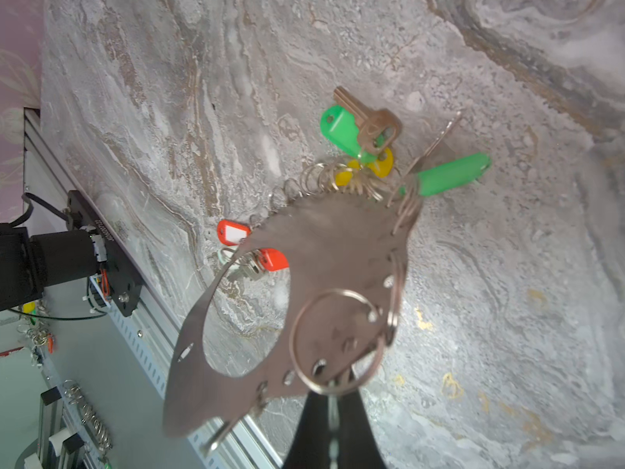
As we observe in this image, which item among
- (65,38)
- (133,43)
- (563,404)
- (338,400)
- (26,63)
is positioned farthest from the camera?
(26,63)

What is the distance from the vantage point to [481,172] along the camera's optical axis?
13.3 cm

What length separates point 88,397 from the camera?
0.55 meters

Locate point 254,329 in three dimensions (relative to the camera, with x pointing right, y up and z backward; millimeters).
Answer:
(-54, -84, -257)

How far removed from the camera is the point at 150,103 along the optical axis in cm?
29.2

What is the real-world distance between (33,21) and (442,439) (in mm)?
728

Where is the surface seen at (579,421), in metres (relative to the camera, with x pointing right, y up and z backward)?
(0.140, -0.092, -0.129)

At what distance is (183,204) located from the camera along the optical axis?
0.942 ft

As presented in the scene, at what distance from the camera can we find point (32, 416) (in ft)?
3.46

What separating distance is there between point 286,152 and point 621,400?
0.768 ft

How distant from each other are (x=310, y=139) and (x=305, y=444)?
0.17 m

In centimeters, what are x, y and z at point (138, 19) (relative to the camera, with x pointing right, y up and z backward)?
(-17.8, 20.8, -28.1)

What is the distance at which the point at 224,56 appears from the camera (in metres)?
0.23

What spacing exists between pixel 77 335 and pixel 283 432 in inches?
19.08

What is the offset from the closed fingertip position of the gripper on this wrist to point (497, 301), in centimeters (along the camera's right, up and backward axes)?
(9.8, 1.3, -4.6)

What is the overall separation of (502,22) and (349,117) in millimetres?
87

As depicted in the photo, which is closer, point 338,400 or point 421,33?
point 338,400

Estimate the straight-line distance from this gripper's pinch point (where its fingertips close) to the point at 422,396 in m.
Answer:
0.12

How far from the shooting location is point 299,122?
19.4cm

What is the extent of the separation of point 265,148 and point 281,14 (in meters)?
0.09

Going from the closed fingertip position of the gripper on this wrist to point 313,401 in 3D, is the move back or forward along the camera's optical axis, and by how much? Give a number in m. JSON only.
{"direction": "back", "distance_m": 0.020}

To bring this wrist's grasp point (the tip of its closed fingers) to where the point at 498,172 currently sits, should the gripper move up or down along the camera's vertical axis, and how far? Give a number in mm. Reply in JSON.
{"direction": "up", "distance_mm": 79}

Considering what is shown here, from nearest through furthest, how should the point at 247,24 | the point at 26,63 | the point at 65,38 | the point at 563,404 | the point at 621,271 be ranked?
1. the point at 621,271
2. the point at 563,404
3. the point at 247,24
4. the point at 65,38
5. the point at 26,63

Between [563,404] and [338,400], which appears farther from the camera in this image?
[563,404]

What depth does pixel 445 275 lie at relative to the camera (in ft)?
0.51

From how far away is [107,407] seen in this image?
497 mm

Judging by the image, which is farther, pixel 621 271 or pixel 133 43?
pixel 133 43
